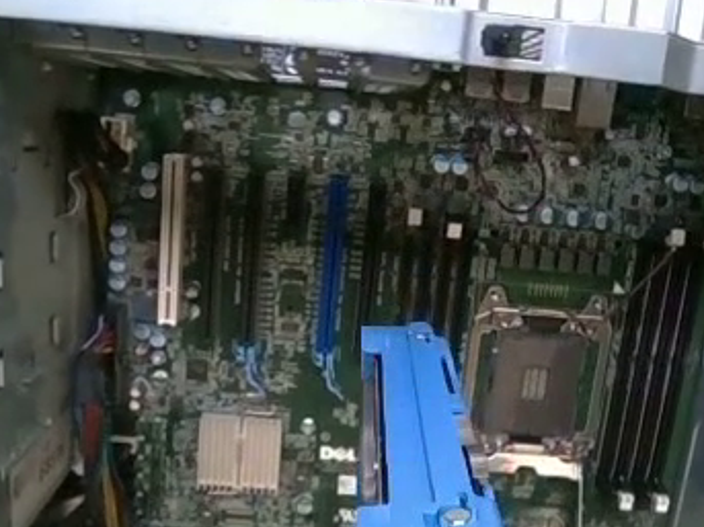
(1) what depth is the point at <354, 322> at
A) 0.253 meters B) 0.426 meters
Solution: B
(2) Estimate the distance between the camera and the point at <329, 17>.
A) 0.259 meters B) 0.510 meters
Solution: A
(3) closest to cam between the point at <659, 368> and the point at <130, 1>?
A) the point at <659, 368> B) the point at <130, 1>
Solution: B
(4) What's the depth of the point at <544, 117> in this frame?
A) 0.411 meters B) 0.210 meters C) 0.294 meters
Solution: A
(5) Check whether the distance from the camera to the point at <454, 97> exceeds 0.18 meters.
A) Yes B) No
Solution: A
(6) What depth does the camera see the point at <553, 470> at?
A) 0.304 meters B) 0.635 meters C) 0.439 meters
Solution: C
